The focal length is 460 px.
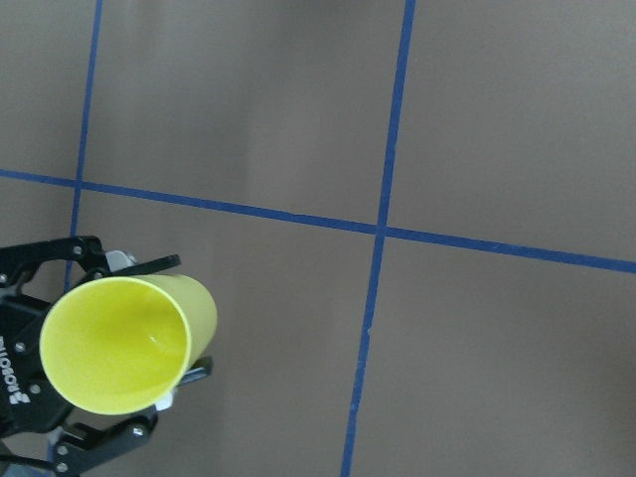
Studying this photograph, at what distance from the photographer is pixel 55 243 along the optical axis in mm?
286

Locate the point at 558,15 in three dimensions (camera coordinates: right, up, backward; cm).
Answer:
(21.7, 20.0, -41.2)

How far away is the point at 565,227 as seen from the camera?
0.411 metres

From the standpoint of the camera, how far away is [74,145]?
1.943ft

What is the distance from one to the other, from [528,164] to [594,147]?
0.182 ft

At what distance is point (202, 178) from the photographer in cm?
53.0

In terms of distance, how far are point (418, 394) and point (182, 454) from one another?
0.963ft

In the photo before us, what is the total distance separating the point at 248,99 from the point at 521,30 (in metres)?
0.281

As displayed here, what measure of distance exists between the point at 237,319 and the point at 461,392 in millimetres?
248

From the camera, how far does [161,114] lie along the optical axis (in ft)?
1.796

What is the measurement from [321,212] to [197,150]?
0.169 m

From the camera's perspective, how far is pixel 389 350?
0.462 m

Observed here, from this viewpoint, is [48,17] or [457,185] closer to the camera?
[457,185]

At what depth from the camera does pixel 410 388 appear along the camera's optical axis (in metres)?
0.455

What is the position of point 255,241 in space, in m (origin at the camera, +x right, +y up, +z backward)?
(-0.069, -0.006, -0.509)

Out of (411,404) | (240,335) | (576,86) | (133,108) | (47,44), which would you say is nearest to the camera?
(576,86)

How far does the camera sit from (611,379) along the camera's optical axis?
1.312ft

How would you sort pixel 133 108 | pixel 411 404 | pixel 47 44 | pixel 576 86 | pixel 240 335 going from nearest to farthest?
pixel 576 86
pixel 411 404
pixel 240 335
pixel 133 108
pixel 47 44

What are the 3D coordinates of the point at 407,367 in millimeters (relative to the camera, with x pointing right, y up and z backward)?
(89, -130, -456)

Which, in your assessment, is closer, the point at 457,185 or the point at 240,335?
the point at 457,185

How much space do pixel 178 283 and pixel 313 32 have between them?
333mm

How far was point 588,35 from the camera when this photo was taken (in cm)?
40.4
